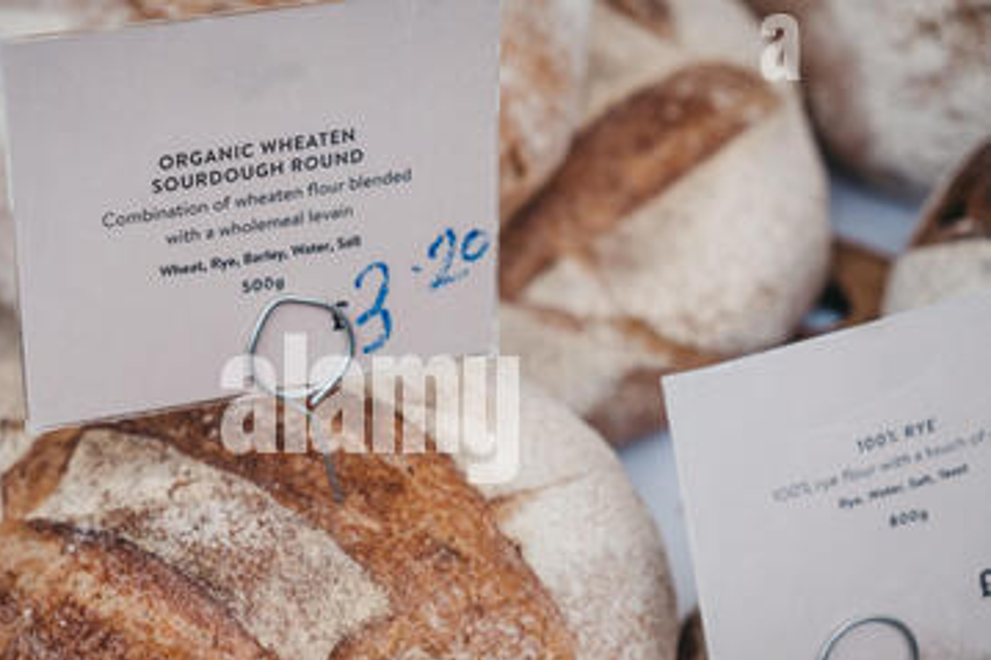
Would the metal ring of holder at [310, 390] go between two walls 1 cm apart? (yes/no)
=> No.
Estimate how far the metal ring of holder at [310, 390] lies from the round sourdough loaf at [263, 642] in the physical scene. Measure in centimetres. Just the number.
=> 5.3
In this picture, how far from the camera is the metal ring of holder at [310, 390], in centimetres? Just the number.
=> 38.6
